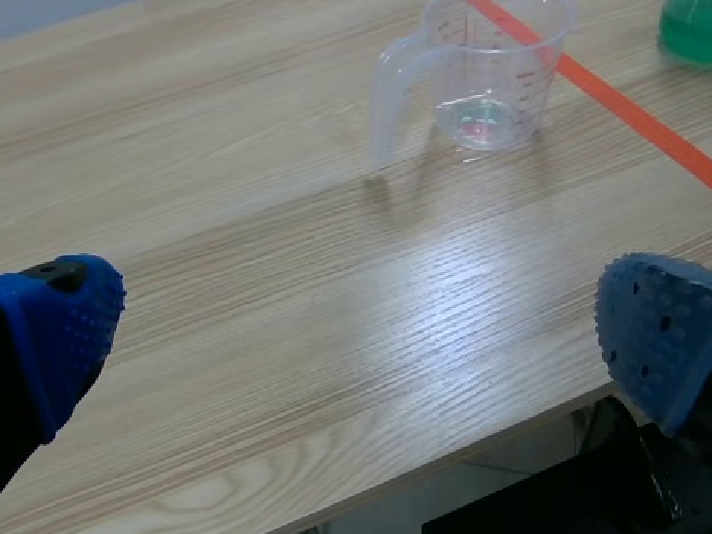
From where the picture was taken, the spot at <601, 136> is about 42.4 centimetres away.
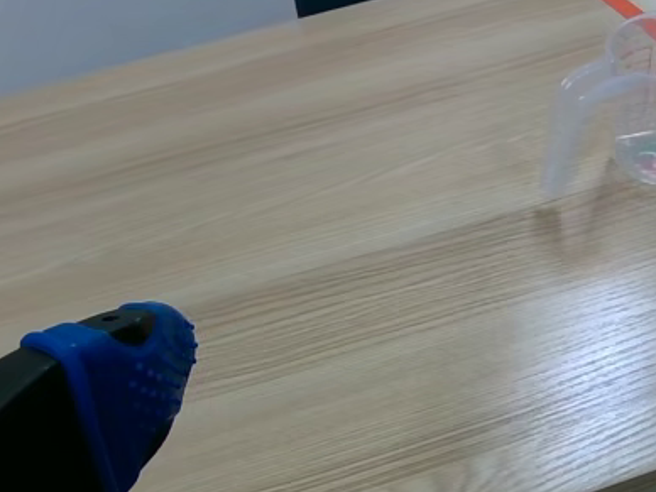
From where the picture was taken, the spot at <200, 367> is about 39.2 centimetres away.
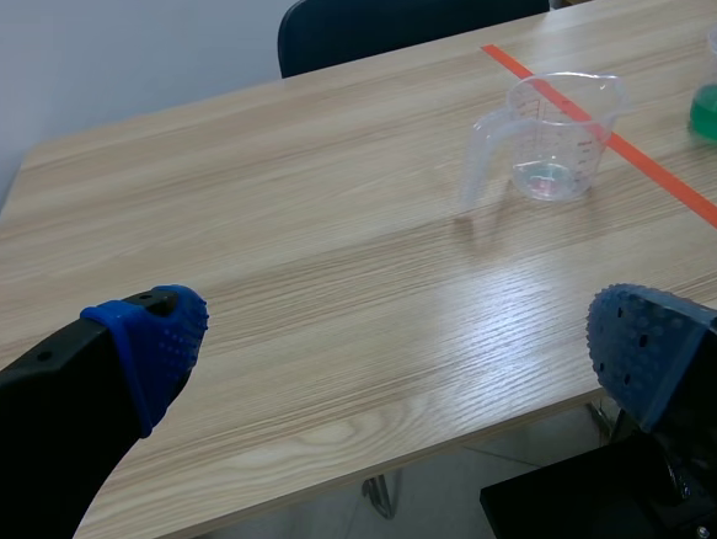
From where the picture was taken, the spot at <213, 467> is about 30.4 centimetres away.
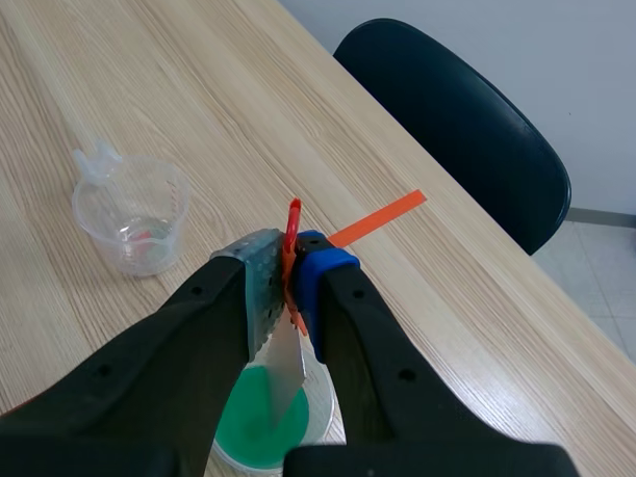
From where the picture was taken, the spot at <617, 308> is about 141.7 centimetres away.
